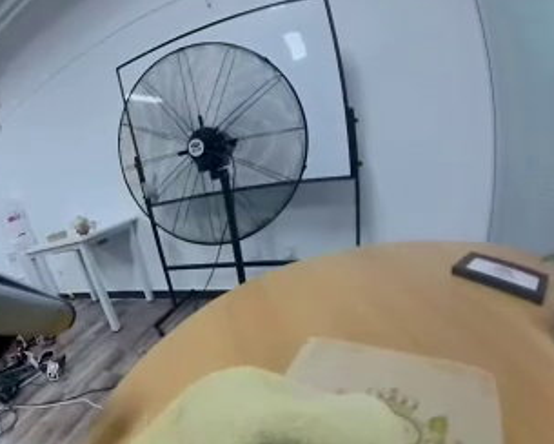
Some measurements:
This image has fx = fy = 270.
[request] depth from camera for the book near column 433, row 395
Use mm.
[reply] Around 154 mm
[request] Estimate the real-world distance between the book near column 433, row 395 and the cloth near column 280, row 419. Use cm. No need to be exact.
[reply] Around 14 cm
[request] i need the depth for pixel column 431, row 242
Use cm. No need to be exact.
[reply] Around 61 cm
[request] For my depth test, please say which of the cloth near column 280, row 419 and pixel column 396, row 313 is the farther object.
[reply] Pixel column 396, row 313
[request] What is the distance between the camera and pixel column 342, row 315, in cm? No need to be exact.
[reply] Around 35 cm
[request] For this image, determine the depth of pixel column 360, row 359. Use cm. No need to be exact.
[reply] Around 20 cm
